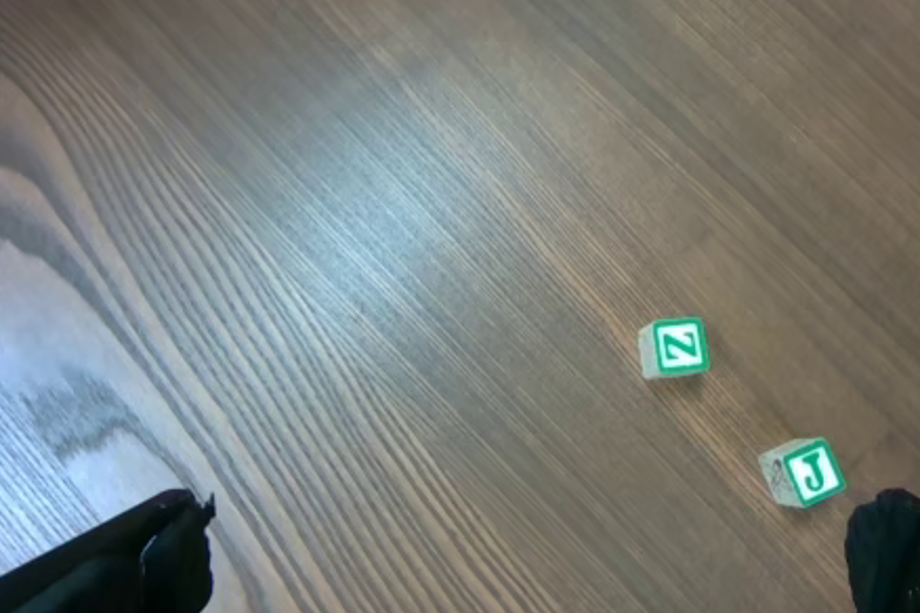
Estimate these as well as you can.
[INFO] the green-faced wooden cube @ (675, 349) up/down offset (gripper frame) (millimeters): 127 down
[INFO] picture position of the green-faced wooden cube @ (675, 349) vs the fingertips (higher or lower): higher
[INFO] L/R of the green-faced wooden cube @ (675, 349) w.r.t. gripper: right
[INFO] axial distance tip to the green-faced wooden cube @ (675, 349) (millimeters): 257
